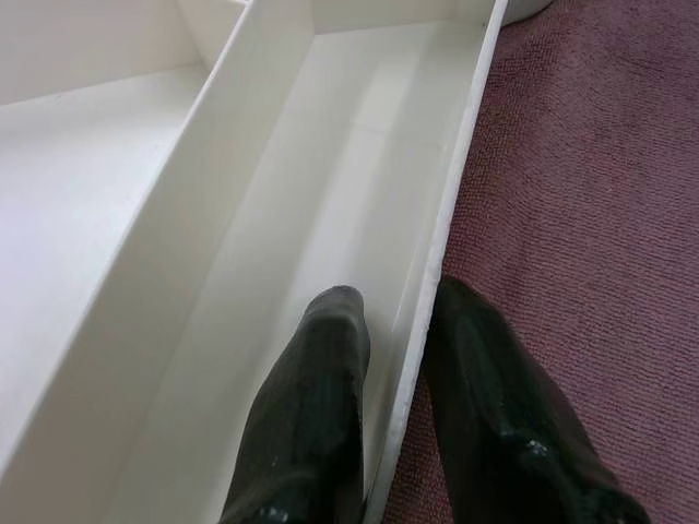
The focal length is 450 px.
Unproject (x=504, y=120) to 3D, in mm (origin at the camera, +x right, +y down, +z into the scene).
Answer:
(48, -45, 143)

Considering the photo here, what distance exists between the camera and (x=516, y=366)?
0.214ft

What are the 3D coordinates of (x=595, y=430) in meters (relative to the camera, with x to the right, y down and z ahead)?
(0.056, 0.040, 0.103)

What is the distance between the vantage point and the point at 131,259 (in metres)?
0.10

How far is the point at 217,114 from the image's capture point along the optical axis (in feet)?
0.41

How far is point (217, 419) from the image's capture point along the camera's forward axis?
4.47 inches

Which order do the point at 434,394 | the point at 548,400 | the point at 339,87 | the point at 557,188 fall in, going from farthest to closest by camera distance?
the point at 339,87 → the point at 557,188 → the point at 434,394 → the point at 548,400

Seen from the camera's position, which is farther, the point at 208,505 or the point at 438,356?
the point at 208,505

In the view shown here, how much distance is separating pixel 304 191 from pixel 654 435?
0.370 feet

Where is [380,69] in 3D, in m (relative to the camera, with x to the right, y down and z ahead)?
(0.010, -0.070, 0.163)

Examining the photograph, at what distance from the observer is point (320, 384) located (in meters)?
0.06

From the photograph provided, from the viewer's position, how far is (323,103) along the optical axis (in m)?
0.16

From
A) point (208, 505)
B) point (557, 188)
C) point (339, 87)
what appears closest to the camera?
point (208, 505)

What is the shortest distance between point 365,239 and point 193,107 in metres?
0.06

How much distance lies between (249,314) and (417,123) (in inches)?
3.26

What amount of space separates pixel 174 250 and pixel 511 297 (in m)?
0.09

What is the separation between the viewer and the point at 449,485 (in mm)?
74

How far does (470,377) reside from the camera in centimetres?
6.6

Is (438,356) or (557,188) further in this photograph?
(557,188)

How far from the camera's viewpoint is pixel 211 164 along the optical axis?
0.413 ft

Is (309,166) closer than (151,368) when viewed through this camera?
No

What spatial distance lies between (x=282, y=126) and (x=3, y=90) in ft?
0.40

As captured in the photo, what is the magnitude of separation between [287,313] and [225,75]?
7.0 centimetres
